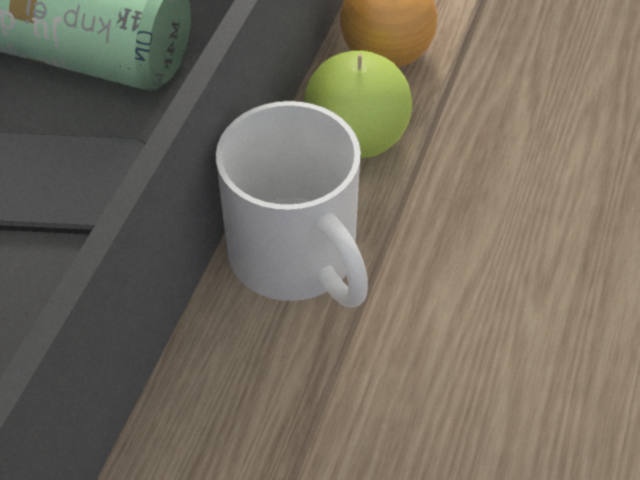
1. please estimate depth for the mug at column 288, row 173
0.573 metres.
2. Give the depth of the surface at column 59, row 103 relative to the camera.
About 0.639 metres from the camera.
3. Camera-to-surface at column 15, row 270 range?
Roughly 0.560 metres from the viewpoint.
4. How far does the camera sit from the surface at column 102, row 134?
Looks like 0.623 metres.
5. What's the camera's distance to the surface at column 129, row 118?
About 0.631 metres from the camera.
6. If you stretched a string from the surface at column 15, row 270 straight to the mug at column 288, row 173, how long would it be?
About 0.165 metres apart.
